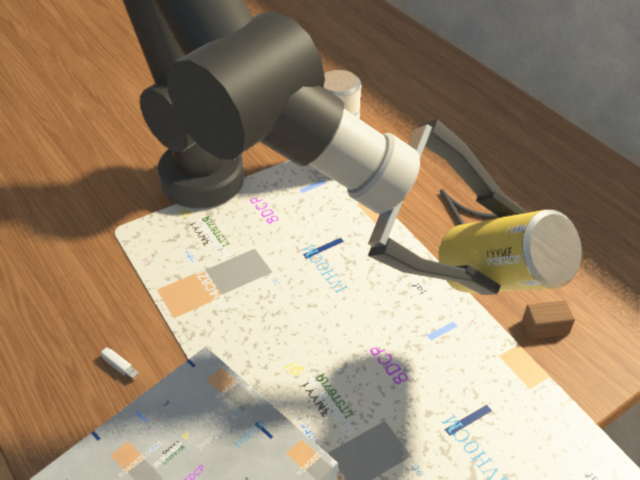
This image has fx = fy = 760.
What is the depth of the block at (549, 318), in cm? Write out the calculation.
Real size ≈ 5.0 cm
Opposite edges: (523, 322), (572, 316)
Apparent size = √((572 - 523)² + (322 - 316)²) = 49 px
Distance from the camera = focal length × real size / apparent size = 760 × 5.0 / 49 = 77.6 cm
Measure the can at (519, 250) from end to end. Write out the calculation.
Real size ≈ 13.0 cm
Opposite edges: (438, 255), (580, 247)
Apparent size = √((580 - 438)² + (255 - 247)²) = 142 px
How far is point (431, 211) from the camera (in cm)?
95.0
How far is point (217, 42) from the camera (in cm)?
55.2
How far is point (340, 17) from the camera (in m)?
1.27
